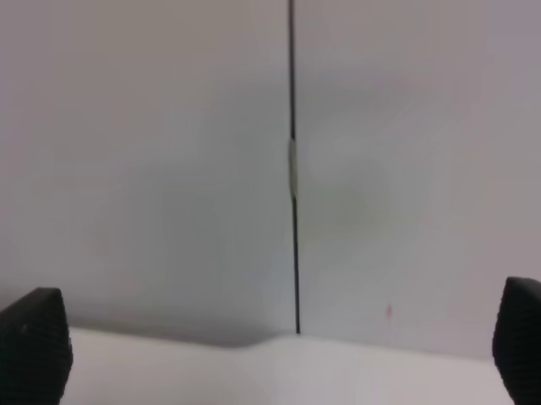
Of point (522,305) and point (143,345), the lower depth value goes to point (522,305).
Of point (307,380) and point (532,340), the more distant from the viewpoint is point (307,380).
In terms of distance to the camera, between point (39,320) and point (458,381) the larger belongs to point (458,381).
Point (413,380) is at a depth of 15.5 inches.
As the crow flies, point (413,380) to point (522,305) is 12.3 inches.
